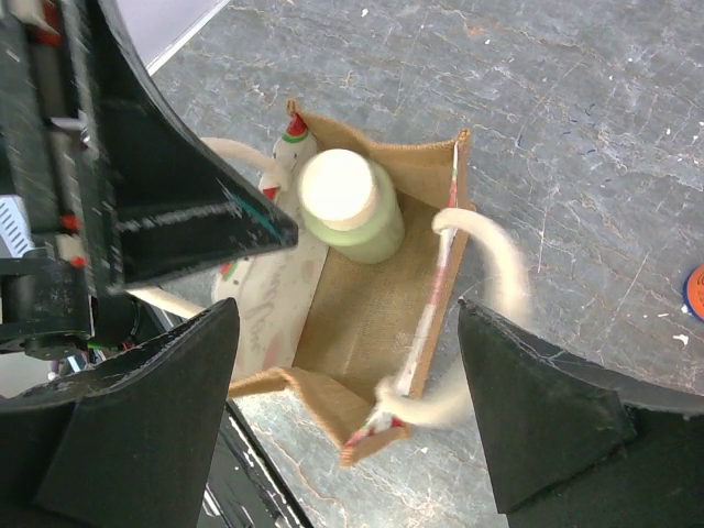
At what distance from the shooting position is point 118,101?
0.137 metres

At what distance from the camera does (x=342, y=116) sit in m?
0.463

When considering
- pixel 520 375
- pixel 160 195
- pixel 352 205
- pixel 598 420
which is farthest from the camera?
pixel 352 205

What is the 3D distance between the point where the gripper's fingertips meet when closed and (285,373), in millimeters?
146

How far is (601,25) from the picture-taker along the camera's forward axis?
1.359 feet

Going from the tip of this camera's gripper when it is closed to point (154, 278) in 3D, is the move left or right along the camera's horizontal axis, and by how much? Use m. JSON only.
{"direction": "left", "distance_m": 0.073}

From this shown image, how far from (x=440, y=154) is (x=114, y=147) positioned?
198 mm

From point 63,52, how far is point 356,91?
35.9 centimetres

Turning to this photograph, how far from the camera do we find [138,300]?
46.4 centimetres

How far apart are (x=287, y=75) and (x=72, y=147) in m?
0.382

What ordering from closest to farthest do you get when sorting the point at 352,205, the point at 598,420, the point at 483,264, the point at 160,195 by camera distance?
the point at 598,420, the point at 160,195, the point at 352,205, the point at 483,264

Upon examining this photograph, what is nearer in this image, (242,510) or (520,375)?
(520,375)

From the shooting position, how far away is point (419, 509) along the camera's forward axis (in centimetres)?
36.9

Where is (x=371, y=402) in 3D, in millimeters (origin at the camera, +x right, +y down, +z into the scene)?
(18, 126, 394)

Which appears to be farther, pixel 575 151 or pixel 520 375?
pixel 575 151

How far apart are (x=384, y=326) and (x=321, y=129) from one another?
19.1cm

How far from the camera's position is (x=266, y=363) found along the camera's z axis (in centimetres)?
36.6

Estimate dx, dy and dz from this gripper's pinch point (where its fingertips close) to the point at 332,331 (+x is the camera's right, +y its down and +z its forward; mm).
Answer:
(-17, 47, 267)

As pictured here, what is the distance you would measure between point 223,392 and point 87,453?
68mm

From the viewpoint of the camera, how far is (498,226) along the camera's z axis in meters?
0.401

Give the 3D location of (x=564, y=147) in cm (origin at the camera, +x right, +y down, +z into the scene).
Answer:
(20.0, -11.0, 40.0)

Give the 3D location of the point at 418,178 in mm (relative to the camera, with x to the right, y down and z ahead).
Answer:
(53, -68, 340)

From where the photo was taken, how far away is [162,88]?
1.744ft

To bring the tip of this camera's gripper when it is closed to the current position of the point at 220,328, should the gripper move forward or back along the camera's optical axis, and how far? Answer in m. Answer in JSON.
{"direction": "back", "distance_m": 0.021}

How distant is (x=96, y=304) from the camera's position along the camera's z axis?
0.404 metres

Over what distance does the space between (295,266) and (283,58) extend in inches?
10.53

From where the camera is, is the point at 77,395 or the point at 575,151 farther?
the point at 575,151
